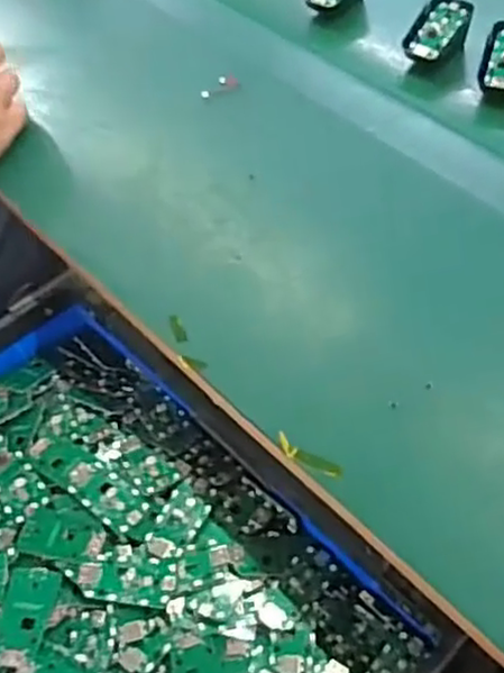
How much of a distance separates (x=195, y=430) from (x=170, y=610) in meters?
0.140

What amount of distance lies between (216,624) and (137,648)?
53 millimetres

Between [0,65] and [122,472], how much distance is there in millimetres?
367

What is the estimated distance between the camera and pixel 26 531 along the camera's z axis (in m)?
0.539

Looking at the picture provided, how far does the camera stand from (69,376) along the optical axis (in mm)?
652

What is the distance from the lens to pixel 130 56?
72.6 cm

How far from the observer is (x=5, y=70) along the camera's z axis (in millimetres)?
649

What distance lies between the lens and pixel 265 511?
21.06 inches

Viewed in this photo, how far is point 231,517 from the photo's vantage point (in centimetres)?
53.4

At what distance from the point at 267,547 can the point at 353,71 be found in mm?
441

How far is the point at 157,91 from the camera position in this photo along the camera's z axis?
671 mm

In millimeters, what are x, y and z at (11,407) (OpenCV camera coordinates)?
(-191, 59, 618)

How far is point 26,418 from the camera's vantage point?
2.011 ft

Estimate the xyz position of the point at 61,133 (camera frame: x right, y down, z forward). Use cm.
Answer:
(-16.0, -17.5, 65.4)

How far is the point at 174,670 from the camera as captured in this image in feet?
1.569

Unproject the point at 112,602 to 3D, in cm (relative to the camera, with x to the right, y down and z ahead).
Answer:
(-8.9, 17.9, 49.2)

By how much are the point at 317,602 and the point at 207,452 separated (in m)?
0.146

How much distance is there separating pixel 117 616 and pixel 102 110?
425mm
